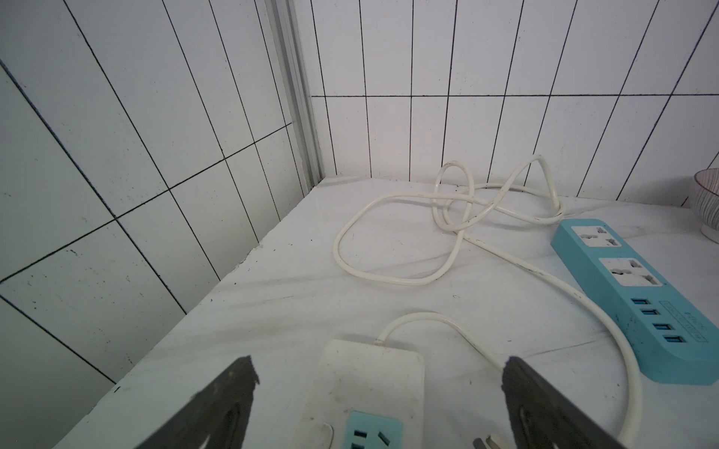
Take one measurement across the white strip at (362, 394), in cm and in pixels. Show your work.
Actual size ~ 7.3 cm
Endpoints: (309, 394), (424, 395)
Size in the image = sqrt((424 - 309)**2 + (395 - 394)**2) = 115 px
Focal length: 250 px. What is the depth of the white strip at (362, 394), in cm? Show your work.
Depth = focal length * actual size / size in the image = 250 * 7.3 / 115 = 15.9 cm
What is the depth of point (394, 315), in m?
0.236
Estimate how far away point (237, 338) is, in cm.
22.7
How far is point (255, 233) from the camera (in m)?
0.395
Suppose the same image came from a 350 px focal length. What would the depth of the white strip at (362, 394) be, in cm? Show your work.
Depth = focal length * actual size / size in the image = 350 * 7.3 / 115 = 22.2 cm
